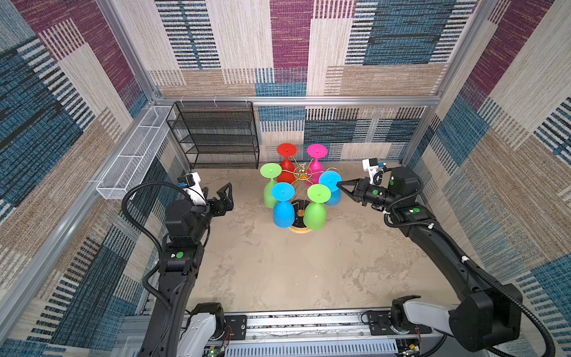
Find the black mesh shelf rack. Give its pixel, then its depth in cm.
(217, 135), 113.0 cm
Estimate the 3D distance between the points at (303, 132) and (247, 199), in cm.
43.1
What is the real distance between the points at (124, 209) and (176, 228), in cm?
11.9
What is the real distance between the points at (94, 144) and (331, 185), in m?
0.729
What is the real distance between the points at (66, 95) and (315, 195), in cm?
72.3
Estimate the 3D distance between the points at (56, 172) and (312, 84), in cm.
85.6
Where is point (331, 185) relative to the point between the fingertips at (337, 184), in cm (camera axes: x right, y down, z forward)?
-2.1, 0.5, -0.3
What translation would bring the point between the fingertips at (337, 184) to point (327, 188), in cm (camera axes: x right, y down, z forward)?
-3.7, 1.3, -1.8
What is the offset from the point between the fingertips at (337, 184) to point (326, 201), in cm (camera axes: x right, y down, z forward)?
-4.4, 5.3, -4.7
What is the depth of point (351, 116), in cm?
105.8
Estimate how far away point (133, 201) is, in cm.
82.9
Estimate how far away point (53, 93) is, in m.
0.549
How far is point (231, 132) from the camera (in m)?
1.113
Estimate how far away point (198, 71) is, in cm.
87.3
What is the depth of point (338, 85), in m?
0.933
